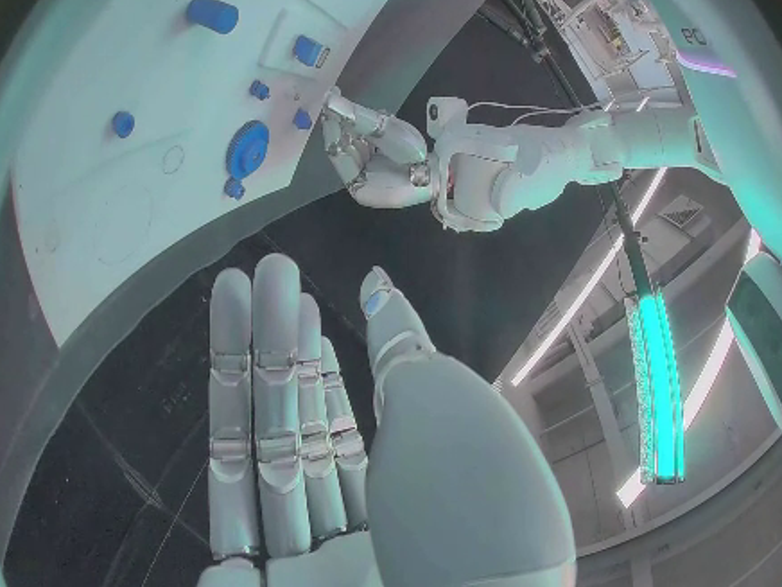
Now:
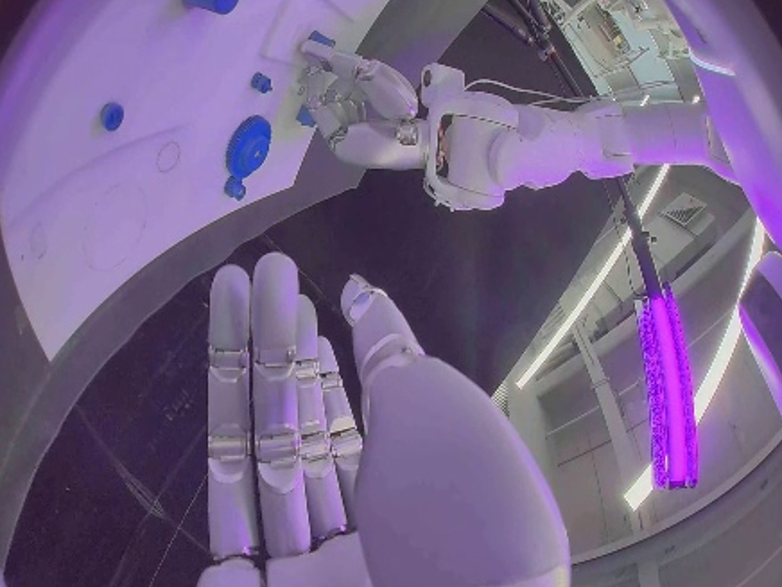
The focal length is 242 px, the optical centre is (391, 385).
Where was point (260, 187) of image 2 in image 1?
[258, 187]
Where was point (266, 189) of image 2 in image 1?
[263, 189]
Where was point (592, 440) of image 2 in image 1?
[587, 439]
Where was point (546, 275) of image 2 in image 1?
[539, 274]
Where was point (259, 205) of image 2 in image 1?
[256, 204]
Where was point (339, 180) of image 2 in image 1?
[333, 181]
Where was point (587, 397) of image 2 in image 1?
[581, 396]
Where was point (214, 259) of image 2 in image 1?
[213, 255]
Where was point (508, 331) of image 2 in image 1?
[502, 329]
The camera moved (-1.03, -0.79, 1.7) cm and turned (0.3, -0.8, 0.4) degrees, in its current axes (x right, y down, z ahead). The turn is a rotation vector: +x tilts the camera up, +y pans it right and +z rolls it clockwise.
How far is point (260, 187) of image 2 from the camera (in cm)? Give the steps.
In image 1: (258, 187)
Lens distortion: too large to triangulate
Estimated depth ≈ 28.0 cm
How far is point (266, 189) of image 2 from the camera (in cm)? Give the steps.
In image 1: (263, 189)
Lens distortion: too large to triangulate
Estimated depth ≈ 29.6 cm
